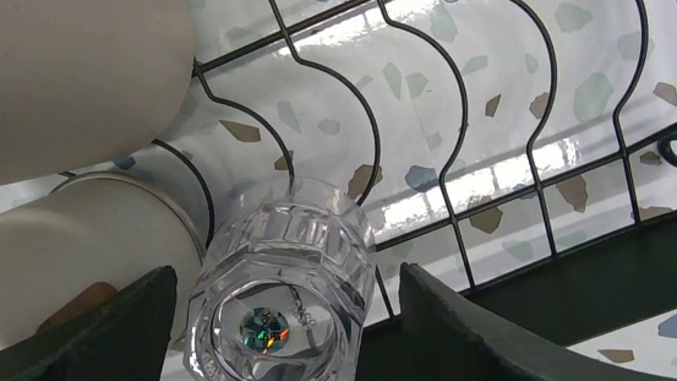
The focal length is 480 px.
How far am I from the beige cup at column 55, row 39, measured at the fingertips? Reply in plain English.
The beige cup at column 55, row 39 sits 89 millimetres from the gripper's fingertips.
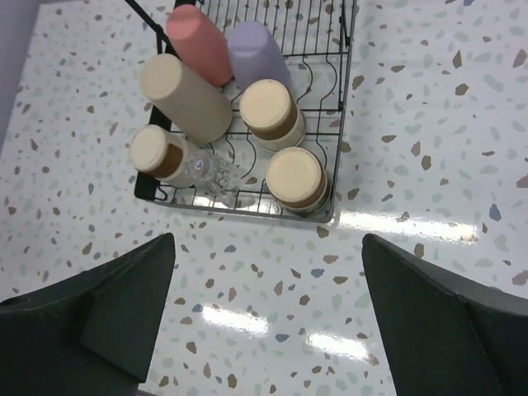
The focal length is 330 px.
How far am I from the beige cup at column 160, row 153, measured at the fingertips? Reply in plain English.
The beige cup at column 160, row 153 sits 319 millimetres from the gripper's fingertips.
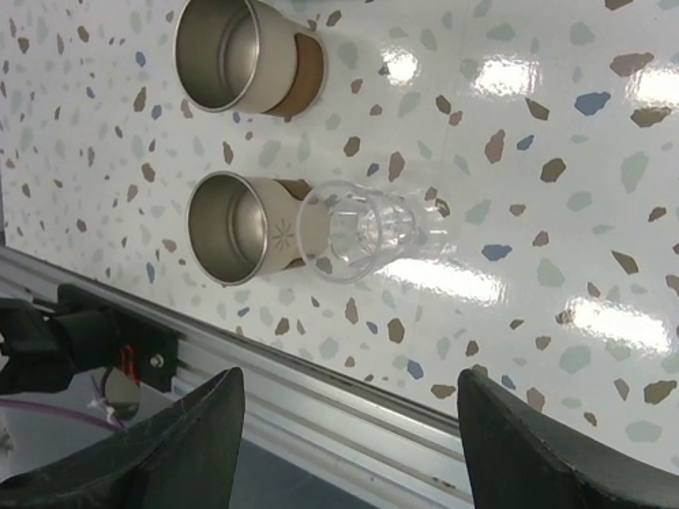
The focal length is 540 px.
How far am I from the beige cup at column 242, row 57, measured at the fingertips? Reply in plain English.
The beige cup at column 242, row 57 sits 334 millimetres from the gripper's fingertips.
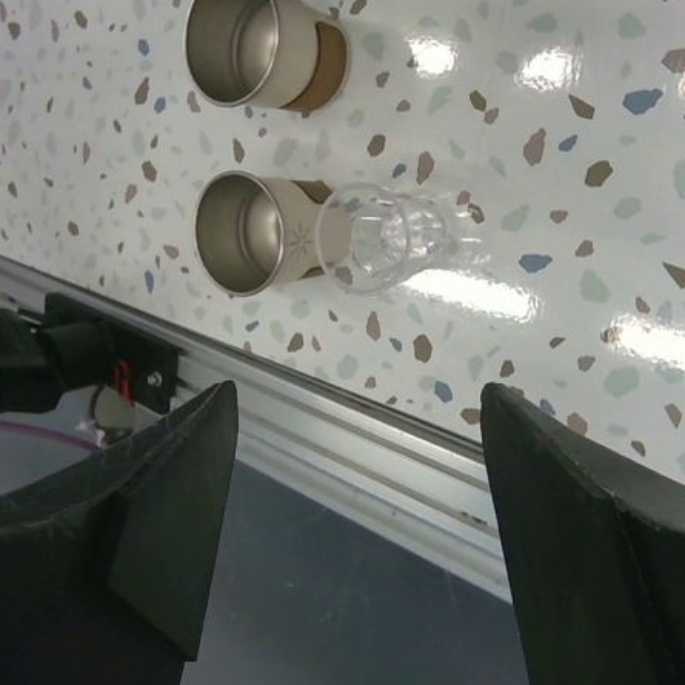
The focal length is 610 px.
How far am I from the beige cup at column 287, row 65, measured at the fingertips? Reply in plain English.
The beige cup at column 287, row 65 sits 270 millimetres from the gripper's fingertips.
